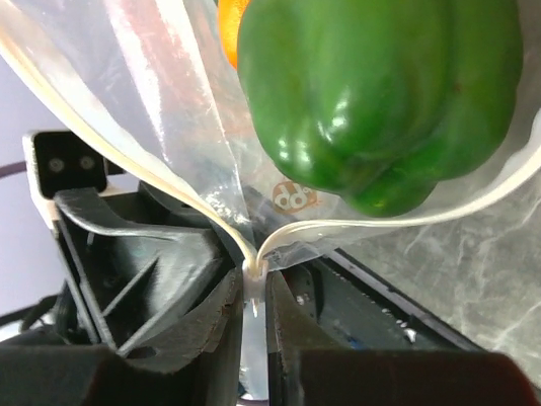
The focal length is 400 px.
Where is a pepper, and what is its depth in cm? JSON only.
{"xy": [379, 91], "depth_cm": 8.6}
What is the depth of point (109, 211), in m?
0.21
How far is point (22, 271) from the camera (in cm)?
64.6
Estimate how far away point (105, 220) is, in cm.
19.5
